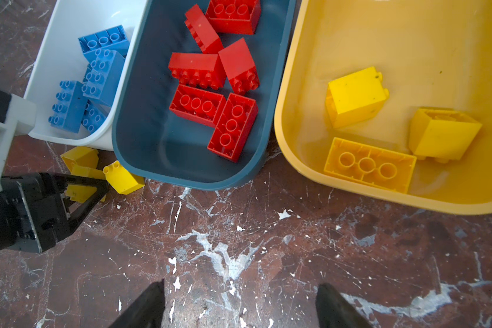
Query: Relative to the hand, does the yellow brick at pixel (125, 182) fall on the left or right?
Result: Left
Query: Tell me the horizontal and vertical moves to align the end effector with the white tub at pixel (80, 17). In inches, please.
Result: Left 9.4 inches, up 6.1 inches
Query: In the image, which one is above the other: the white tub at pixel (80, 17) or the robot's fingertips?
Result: The white tub at pixel (80, 17)
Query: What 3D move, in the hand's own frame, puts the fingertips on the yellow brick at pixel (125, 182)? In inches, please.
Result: Left 5.5 inches, down 1.1 inches, forward 6.1 inches
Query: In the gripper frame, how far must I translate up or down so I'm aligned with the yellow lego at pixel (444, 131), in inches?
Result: Up 1.9 inches
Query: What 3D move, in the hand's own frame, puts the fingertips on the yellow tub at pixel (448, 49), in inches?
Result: Right 7.8 inches, up 4.2 inches, forward 6.3 inches
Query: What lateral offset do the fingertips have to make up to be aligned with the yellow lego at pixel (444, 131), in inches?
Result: Right 6.5 inches
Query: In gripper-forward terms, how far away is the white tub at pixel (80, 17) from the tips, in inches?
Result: 11.8 inches
